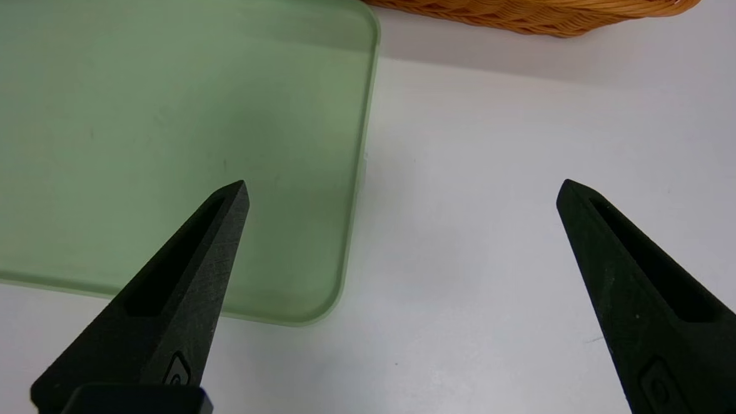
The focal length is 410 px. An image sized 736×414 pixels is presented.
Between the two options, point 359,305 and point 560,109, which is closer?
point 359,305

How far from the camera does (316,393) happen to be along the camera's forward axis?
0.296 metres

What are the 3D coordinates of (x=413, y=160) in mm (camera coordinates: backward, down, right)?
(-329, -38, 37)

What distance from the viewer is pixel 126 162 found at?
0.324m

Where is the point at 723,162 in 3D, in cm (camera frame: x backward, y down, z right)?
(-33.3, -3.7, 29.4)

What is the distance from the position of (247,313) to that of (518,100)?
0.909 ft

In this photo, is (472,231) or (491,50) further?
(491,50)

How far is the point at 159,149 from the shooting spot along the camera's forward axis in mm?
326

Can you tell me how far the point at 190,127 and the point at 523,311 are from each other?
0.986 ft

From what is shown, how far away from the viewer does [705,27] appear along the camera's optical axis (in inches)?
13.98

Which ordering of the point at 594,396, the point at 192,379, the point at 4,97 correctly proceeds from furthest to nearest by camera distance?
1. the point at 4,97
2. the point at 594,396
3. the point at 192,379

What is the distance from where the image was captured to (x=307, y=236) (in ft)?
1.034

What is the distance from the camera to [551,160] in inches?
13.02

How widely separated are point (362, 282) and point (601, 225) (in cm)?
23.0

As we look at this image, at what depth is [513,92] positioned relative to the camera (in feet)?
1.117

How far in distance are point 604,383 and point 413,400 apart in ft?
0.473

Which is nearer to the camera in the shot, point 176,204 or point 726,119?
point 176,204

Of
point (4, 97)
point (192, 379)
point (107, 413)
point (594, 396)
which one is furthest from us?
point (4, 97)

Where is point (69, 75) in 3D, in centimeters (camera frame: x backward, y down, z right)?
(-33.5, -11.0, -24.8)

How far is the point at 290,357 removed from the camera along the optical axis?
0.986ft

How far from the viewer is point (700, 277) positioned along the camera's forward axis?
0.315 m

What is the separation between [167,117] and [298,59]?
4.63 inches

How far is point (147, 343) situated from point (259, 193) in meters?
0.261
